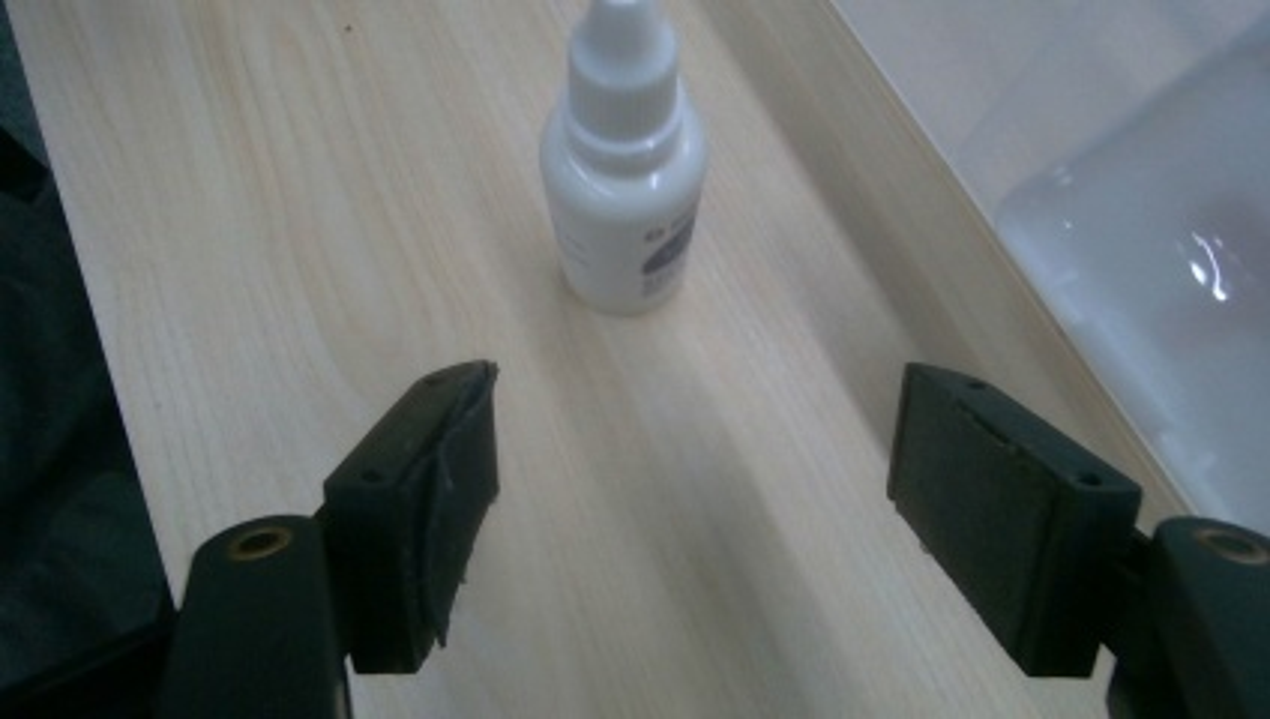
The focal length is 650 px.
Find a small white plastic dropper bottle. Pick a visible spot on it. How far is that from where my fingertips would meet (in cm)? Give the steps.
Where the fingertips would meet: pixel (685, 397), depth ~ 11.2 cm
Small white plastic dropper bottle: pixel (624, 166), depth ~ 10.6 cm
Forward = object depth - fingertip depth = 10.6 - 11.2 = -0.6 cm
Right of the fingertips ~ -1.0 cm
Down from the fingertips ~ -3.8 cm
Straight-line distance = sqrt(forward**2 + right**2 + down**2) = sqrt((-0.6)**2 + (-1.0)**2 + (-3.8)**2) = 4.0 cm
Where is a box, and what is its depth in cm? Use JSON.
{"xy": [1139, 226], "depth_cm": 10.1}
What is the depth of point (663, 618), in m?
0.142
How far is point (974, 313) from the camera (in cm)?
16.1
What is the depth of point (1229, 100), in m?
0.090
